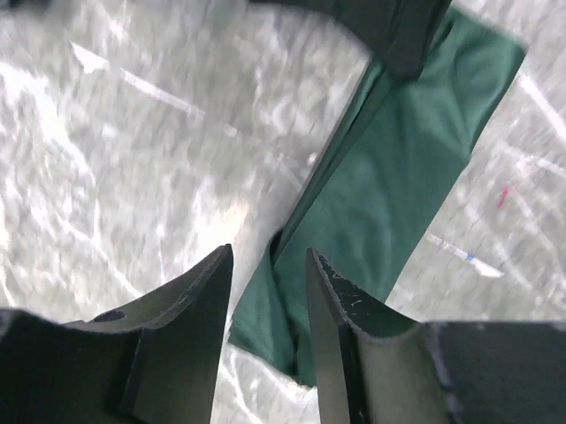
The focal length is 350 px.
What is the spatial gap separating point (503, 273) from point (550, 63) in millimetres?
142

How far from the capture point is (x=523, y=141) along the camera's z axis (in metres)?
0.228

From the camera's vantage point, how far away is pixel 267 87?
22.7 centimetres

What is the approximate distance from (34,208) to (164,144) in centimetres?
9.9

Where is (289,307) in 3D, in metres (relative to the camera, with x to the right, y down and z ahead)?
(0.005, 0.057, 0.211)

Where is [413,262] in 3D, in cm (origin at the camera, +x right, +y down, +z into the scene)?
(8.8, 3.3, 23.2)

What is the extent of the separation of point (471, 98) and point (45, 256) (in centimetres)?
29.4

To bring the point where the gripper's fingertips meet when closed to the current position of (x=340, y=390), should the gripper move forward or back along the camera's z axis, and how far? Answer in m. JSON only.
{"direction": "back", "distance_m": 0.093}

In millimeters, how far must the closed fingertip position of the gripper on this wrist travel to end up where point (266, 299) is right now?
70

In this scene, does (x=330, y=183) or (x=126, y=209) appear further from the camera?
(x=126, y=209)

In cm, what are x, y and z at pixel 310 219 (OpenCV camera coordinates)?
(1.7, 0.3, 20.8)

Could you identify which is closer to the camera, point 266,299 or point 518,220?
point 266,299

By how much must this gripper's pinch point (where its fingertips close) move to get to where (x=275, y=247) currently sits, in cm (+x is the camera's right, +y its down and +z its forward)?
(0.2, 0.3, 6.5)

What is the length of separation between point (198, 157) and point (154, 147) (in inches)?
1.19

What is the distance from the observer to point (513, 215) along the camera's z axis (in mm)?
230

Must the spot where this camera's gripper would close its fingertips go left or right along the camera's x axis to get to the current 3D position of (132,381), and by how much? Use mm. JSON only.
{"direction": "left", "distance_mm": 18}

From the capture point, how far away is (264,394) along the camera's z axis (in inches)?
9.32

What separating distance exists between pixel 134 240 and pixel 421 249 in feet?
0.632

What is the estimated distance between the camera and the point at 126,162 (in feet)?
0.754

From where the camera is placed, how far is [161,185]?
0.230 metres

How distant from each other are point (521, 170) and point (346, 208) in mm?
126

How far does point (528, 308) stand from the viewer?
9.19 inches

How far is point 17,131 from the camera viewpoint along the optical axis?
0.229 meters

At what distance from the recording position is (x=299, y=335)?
214mm
